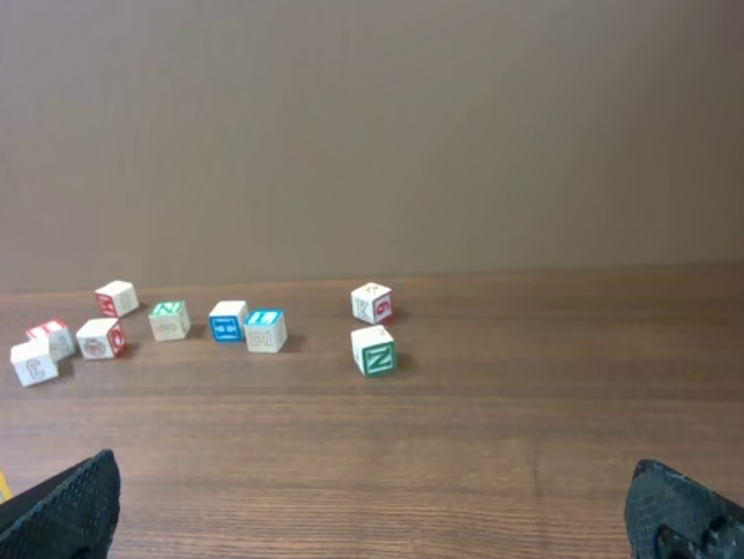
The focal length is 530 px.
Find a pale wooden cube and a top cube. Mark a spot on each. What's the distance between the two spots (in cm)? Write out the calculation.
Pale wooden cube: pixel (103, 335), depth: about 50.4 cm
Top cube: pixel (372, 298), depth: about 52.6 cm
Difference in the image plane: about 26.1 cm
Depth difference = 52.6 - 50.4 = 2.2 cm
Straight-line distance = sqrt(difference in the image plane^2 + depth difference^2) = sqrt(26.1^2 + 2.2^2) = 26.2 cm
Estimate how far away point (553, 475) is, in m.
0.34
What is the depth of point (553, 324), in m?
0.51
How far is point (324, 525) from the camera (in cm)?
31.6
